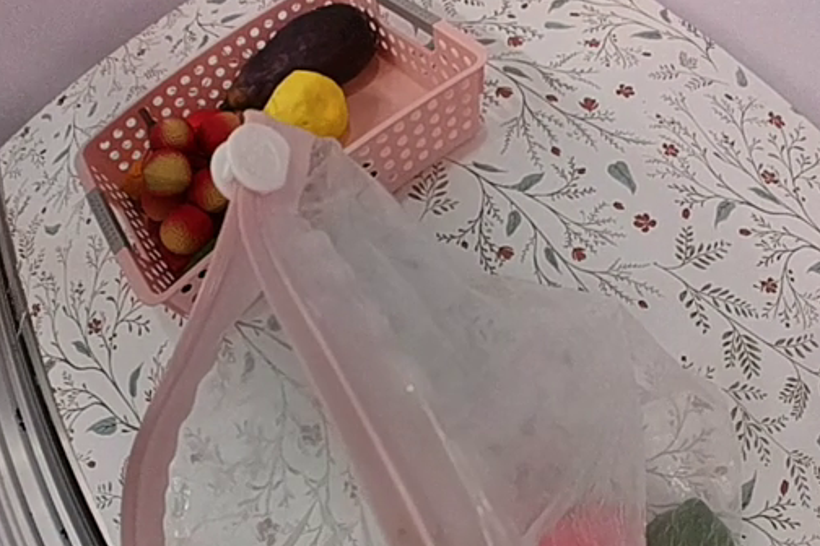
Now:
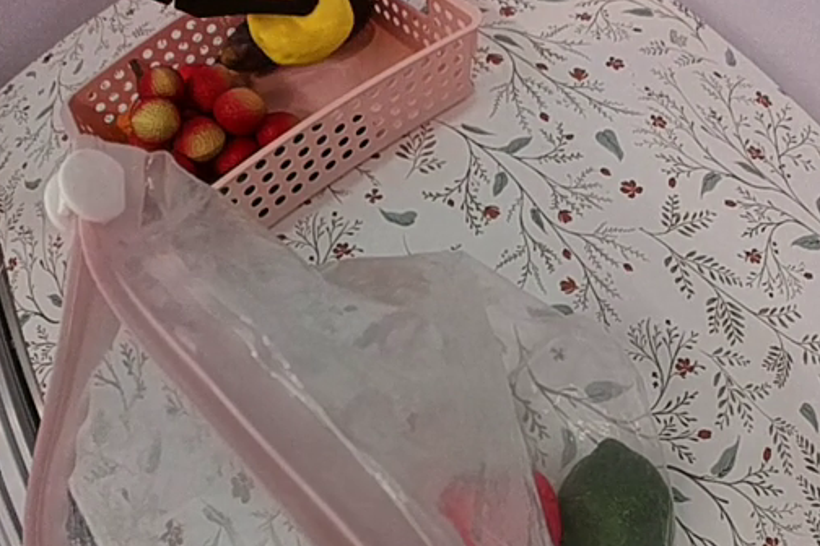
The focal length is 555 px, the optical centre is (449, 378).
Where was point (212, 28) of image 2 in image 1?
[221, 71]
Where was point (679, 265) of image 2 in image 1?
[694, 299]
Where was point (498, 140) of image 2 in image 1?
[510, 177]
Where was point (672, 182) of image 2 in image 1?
[686, 213]
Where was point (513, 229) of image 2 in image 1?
[527, 270]
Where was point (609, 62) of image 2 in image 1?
[619, 90]
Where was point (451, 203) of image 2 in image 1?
[465, 245]
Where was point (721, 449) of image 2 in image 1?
[738, 484]
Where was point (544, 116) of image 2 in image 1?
[555, 150]
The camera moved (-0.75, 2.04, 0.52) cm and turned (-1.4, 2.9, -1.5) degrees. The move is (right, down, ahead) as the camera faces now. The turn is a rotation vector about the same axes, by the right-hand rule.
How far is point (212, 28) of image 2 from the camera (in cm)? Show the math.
In image 1: (221, 71)
Lens distortion: too large to triangulate
Depth ≈ 39.0 cm
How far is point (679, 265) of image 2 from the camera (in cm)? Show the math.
In image 1: (694, 299)
Lens distortion: too large to triangulate
Depth ≈ 37.1 cm
